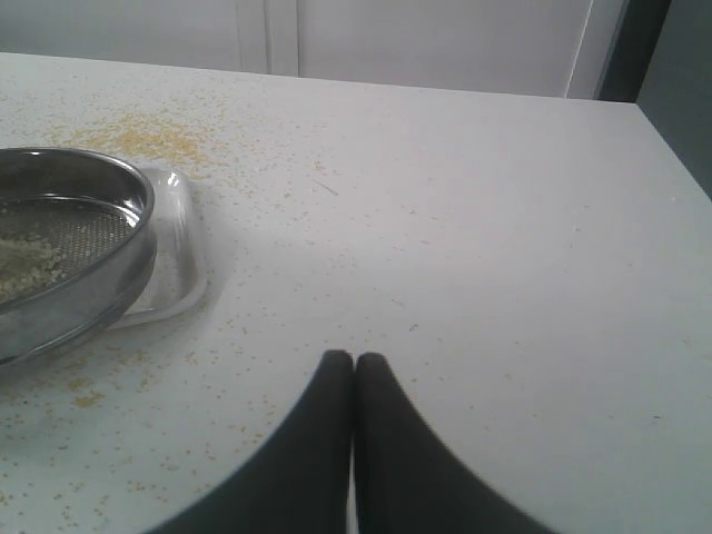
Which one is more in the foreground, the point at (196, 486) or the point at (366, 150)?
A: the point at (366, 150)
B: the point at (196, 486)
B

Which one is more in the foreground, the point at (171, 79) or the point at (141, 189)?
A: the point at (141, 189)
B: the point at (171, 79)
A

Which one is more in the foreground, the point at (602, 403) or the point at (322, 297)?
A: the point at (322, 297)
B: the point at (602, 403)
B

What's the distance from my viewpoint to the point at (174, 292)?
A: 12.9 centimeters
B: 37.3 centimeters
C: 21.9 centimeters
B

Tell me the distance between the point at (322, 297) and the point at (171, 79).
A: 43.9 centimeters
B: 21.8 centimeters
A

Between the point at (602, 403) and the point at (174, 292), what's the distance?
A: 27.6 centimeters
B: 17.8 centimeters
A

How far would I have to move to get from the point at (196, 486) to the point at (366, 150) in a straight line?
A: 36.5 centimeters
B: 54.4 centimeters
A

